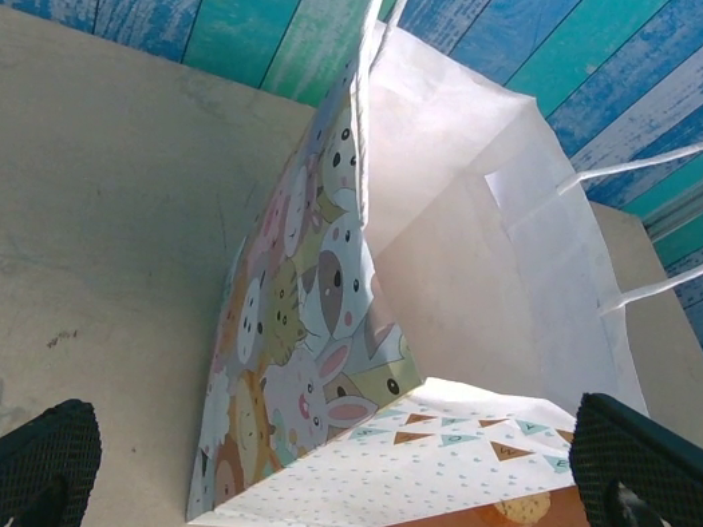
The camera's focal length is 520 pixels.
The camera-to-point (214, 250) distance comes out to 46.7cm.
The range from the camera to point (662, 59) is 65.8cm.
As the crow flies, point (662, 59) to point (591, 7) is 14.3cm.
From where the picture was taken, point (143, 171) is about 47.1cm away.
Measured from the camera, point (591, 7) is 58.7cm away.
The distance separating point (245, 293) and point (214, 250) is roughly 16.5cm.
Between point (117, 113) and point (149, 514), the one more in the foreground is point (149, 514).
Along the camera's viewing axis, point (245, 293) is 31.5cm out.
